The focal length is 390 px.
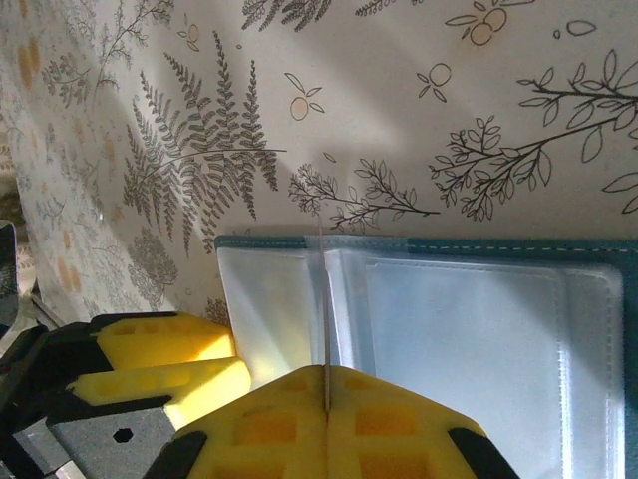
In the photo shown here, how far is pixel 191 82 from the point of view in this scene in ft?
0.58

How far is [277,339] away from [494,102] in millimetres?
118

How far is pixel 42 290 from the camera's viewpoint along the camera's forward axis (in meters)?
0.50

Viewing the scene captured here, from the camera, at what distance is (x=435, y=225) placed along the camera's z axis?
0.11 m

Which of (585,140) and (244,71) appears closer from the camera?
(585,140)

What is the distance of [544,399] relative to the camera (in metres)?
0.09

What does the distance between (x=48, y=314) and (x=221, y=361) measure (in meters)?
0.47

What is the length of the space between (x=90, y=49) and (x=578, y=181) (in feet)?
0.93

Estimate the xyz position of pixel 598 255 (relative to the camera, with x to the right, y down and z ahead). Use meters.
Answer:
(0.060, 0.004, 0.083)

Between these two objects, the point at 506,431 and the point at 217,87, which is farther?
the point at 217,87

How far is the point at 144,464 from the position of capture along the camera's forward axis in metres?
0.14

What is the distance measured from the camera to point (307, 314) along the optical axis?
0.15 metres

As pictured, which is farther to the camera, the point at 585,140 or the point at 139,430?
the point at 139,430

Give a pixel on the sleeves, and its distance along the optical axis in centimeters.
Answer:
(469,339), 10.4 centimeters

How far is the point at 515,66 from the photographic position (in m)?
0.09

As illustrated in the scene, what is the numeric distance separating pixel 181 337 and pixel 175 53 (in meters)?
0.13

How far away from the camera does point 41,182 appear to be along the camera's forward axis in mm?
396

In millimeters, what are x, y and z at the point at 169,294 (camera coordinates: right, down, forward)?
(-93, 34, 236)
